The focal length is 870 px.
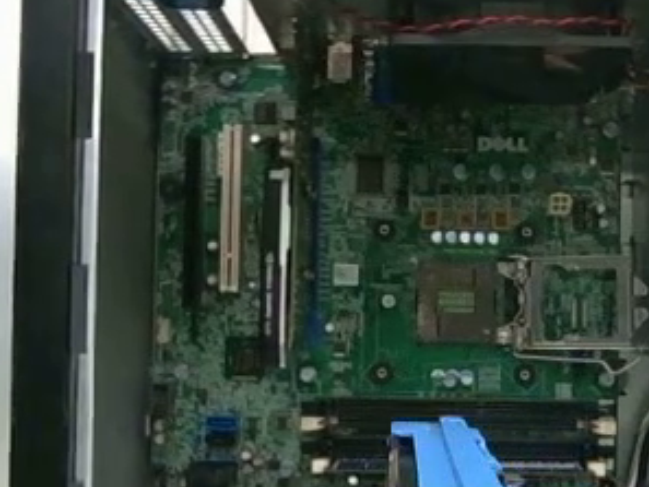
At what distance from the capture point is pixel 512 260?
0.445m

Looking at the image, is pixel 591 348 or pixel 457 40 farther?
pixel 591 348

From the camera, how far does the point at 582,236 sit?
0.445 metres

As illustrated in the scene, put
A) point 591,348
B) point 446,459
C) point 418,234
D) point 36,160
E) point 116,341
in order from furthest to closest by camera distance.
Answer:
1. point 418,234
2. point 591,348
3. point 116,341
4. point 36,160
5. point 446,459

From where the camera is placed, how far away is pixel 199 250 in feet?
1.503

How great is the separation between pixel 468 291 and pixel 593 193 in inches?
3.29

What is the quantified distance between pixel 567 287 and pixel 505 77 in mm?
134

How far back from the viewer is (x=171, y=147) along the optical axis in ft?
1.536

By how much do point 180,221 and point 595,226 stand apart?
8.55 inches

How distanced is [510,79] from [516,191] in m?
0.098

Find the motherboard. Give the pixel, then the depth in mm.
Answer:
[431,278], 449 mm

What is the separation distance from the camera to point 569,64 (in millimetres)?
340

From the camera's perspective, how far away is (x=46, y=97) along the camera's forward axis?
31.2 cm

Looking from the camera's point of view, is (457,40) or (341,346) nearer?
(457,40)

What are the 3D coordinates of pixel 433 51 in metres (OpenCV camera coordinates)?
(0.042, -0.073, 0.331)

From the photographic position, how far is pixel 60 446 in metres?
0.304

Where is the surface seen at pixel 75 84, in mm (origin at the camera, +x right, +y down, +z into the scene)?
(-86, -55, 315)

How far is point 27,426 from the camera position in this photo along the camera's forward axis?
1.002 feet
